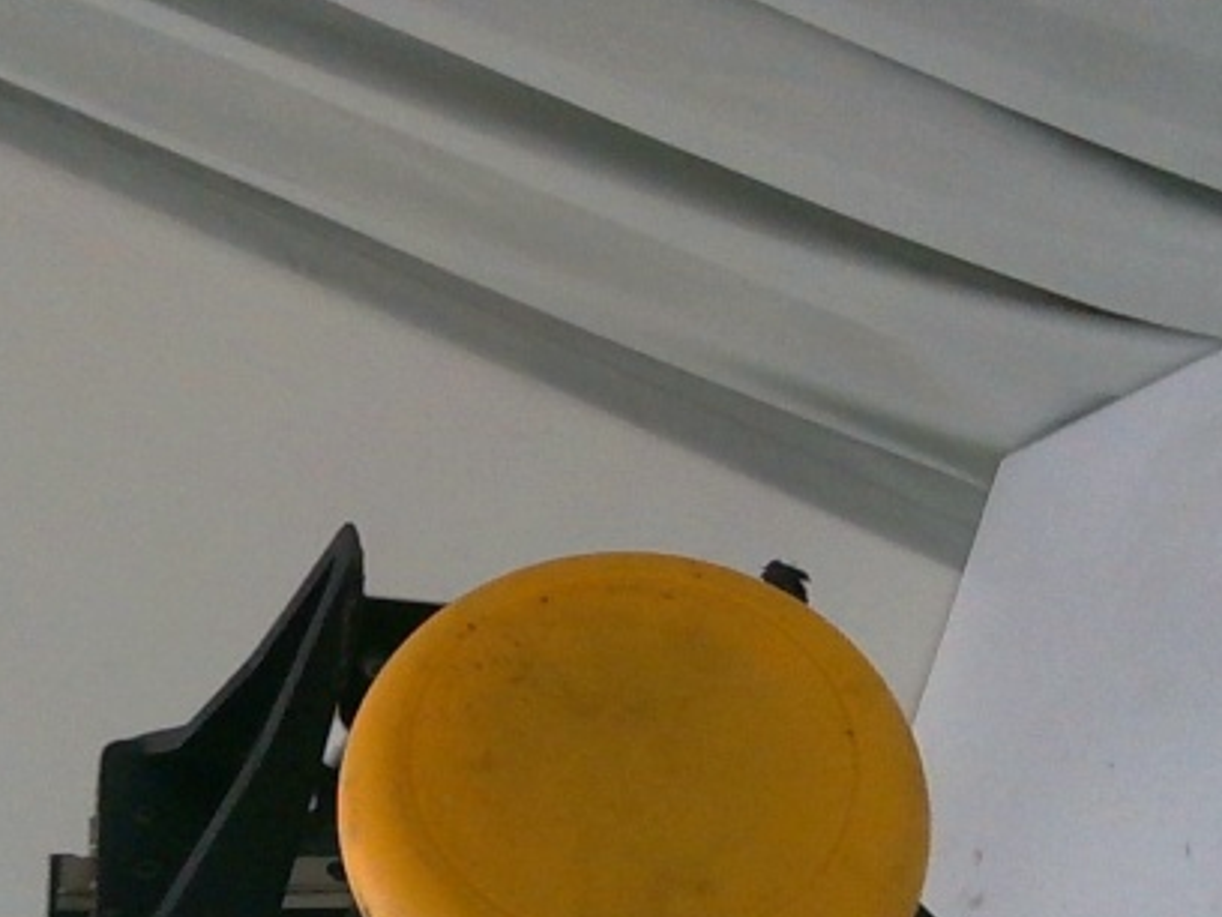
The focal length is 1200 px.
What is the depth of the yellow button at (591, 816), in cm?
7.4
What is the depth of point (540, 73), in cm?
58.2
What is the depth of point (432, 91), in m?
0.626
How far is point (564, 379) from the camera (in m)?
0.843
